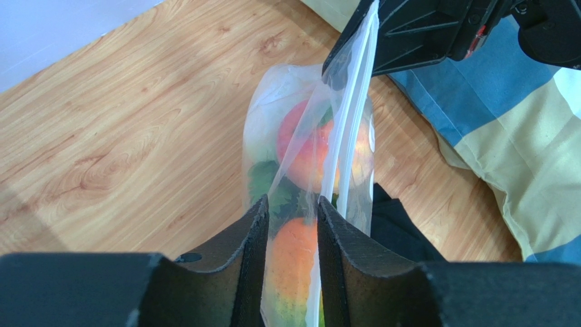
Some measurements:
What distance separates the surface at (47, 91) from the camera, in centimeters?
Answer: 36.7 cm.
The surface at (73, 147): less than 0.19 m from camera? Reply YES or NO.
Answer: NO
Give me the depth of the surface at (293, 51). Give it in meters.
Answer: Depth: 0.461 m.
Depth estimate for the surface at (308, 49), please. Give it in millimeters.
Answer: Looks like 468 mm.
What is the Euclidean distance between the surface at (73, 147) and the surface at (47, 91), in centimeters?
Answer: About 8.2 cm.
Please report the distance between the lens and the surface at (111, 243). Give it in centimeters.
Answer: It's roughly 34.1 cm from the lens.
